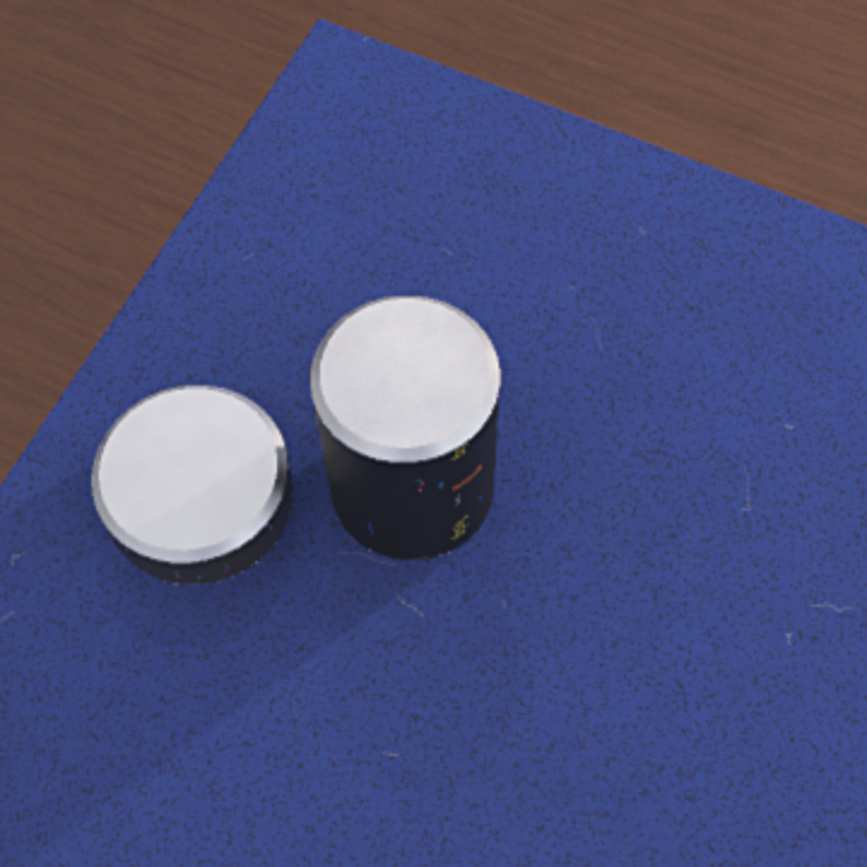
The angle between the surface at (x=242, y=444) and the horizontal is 0°.
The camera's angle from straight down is 27°.
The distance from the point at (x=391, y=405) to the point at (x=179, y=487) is 12 cm.
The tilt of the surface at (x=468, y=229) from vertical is 90°.
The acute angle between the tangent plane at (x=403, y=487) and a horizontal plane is 90°.
